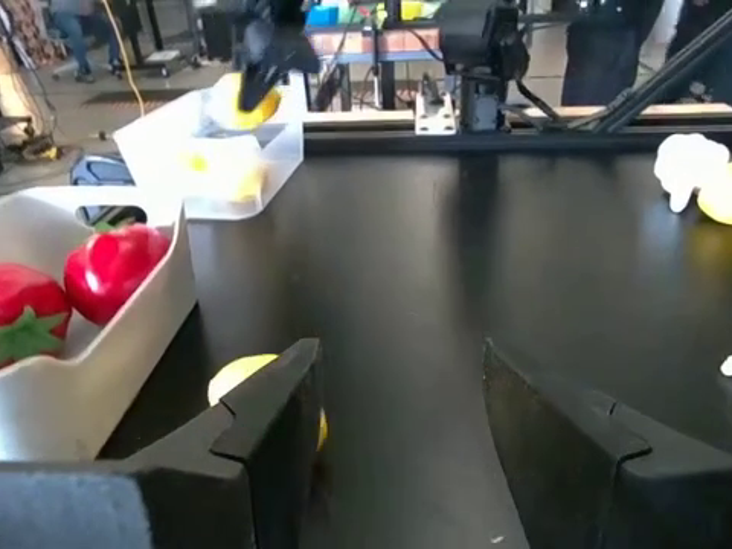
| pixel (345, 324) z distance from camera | 0.335 m |
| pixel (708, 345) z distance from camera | 0.298 m |
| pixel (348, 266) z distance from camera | 0.398 m |
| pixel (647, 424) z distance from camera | 0.068 m |
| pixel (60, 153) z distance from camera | 3.186 m |
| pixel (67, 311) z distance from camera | 0.309 m |
